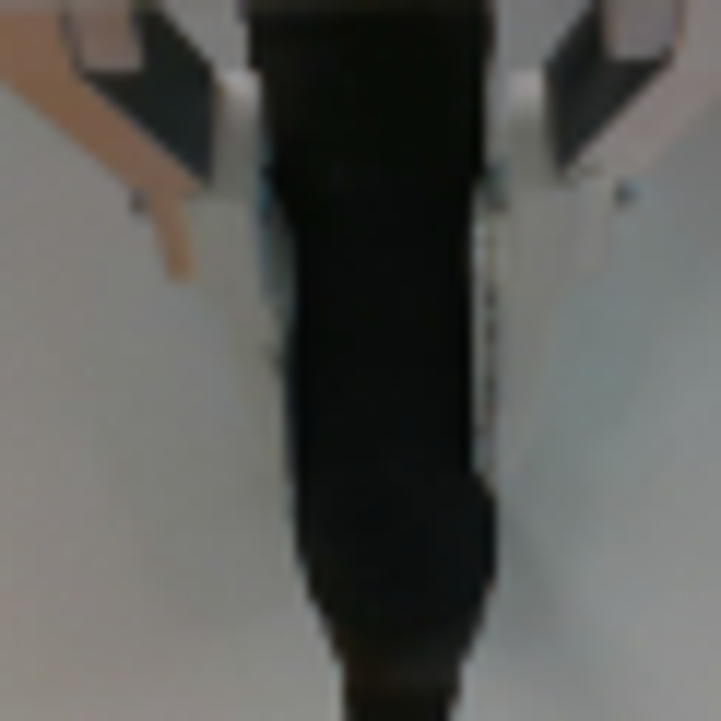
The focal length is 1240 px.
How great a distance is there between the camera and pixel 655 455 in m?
0.25

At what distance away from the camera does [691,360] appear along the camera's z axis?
0.24m

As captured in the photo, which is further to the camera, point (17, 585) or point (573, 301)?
point (17, 585)

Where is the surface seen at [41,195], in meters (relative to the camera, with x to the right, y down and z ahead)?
(-0.059, -0.031, 0.236)

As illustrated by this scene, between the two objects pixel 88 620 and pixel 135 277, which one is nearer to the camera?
pixel 135 277

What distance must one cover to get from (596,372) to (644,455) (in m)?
0.02

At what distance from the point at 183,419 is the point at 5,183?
5.8 cm

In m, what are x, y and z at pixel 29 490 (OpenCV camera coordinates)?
(-0.071, 0.028, 0.273)

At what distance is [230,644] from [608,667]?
0.288ft

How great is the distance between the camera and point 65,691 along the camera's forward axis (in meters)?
0.30

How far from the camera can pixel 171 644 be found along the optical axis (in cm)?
29.3

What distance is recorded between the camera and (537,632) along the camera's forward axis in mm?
279

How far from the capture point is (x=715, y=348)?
238mm

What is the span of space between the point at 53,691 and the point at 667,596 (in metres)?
0.15

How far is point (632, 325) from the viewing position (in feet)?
0.78

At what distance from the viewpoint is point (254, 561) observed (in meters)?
0.28

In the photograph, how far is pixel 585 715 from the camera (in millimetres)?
291

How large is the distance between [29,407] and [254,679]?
8.6 centimetres

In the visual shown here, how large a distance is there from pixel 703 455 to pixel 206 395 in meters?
0.10

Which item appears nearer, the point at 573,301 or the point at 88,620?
the point at 573,301

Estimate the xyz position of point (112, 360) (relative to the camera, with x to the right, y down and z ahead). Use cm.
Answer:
(-5.0, 0.0, 25.3)
